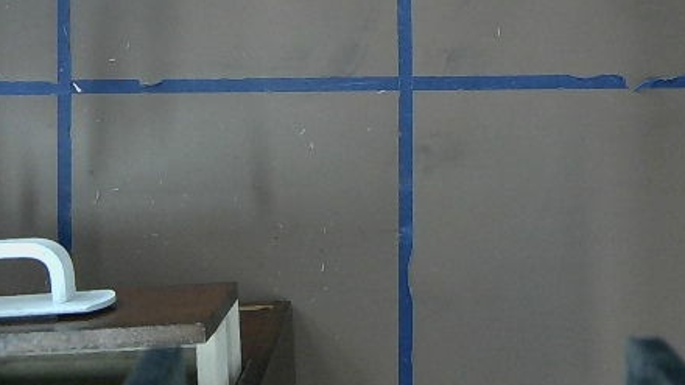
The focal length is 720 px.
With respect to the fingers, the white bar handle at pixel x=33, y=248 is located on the left.
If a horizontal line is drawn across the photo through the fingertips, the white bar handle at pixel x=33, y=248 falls above it.
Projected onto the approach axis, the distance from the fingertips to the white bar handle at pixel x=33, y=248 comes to 0.23 meters.
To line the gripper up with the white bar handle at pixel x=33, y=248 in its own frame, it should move 0.18 meters to the left and 0.05 meters down.
